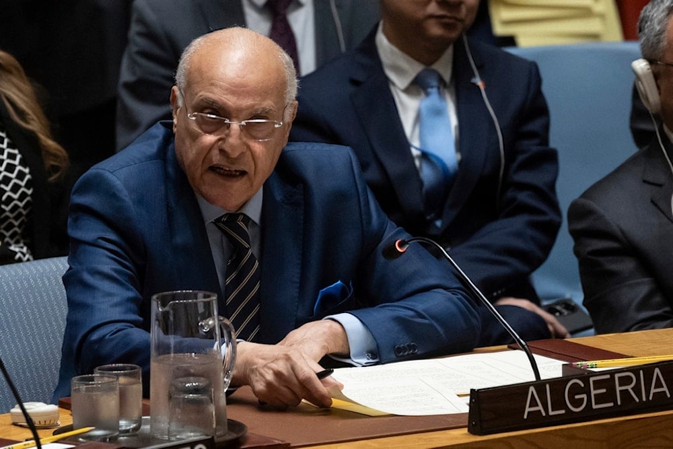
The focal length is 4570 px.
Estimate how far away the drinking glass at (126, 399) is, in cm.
633.1
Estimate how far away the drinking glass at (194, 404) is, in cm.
626.4
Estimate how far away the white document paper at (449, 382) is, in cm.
664.9
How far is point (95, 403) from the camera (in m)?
6.30
